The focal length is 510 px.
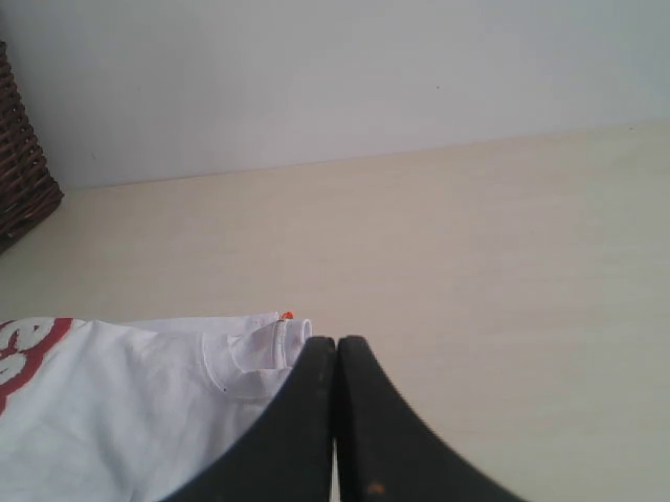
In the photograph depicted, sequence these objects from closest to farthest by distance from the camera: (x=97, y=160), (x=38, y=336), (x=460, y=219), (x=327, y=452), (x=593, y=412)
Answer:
(x=327, y=452) → (x=593, y=412) → (x=38, y=336) → (x=460, y=219) → (x=97, y=160)

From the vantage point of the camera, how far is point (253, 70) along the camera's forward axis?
1.966ft

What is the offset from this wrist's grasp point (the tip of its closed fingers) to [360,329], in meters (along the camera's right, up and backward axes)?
(0.020, -0.045, -0.282)

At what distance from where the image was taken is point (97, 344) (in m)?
0.391

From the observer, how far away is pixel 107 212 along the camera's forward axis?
61.5cm

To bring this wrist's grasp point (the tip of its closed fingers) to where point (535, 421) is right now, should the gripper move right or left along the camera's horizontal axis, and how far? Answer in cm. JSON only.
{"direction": "right", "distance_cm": 12.3}

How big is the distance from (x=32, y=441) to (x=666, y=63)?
71.5 cm

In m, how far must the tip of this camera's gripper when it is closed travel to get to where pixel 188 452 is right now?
0.235

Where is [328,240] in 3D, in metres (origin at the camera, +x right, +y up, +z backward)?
(-0.005, -0.011, -0.514)

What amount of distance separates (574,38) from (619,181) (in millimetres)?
172

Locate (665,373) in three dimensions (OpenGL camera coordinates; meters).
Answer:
(0.217, -0.094, -0.340)

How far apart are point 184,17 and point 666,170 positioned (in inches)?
21.24

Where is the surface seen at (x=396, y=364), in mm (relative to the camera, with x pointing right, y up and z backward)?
(44, -96, -367)

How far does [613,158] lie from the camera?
1.925 feet

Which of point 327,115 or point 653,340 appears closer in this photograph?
point 653,340

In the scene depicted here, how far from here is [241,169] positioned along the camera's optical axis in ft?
2.213

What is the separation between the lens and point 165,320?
1.375 ft

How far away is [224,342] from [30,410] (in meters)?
0.130

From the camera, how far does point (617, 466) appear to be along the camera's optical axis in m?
0.292

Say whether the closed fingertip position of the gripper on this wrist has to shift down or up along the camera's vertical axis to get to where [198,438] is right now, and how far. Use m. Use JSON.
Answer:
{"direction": "down", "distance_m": 0.095}

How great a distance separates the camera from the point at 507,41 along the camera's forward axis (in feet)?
1.919

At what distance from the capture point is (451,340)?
1.254ft

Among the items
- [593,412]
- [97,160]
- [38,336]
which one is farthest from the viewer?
[97,160]

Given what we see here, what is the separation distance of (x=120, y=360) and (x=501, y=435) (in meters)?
0.265

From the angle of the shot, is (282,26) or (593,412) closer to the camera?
(593,412)

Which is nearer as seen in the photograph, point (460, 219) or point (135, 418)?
point (135, 418)

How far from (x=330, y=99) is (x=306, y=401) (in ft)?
1.856
